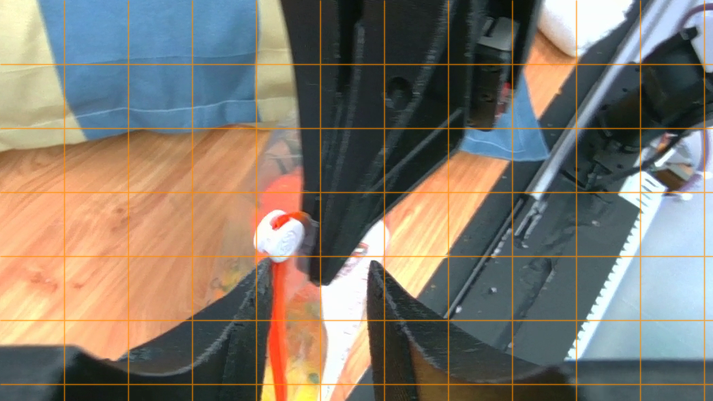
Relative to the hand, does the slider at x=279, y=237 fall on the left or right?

Left, as far as I can tell.

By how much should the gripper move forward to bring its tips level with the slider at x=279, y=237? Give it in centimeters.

Roughly 0.6 cm.

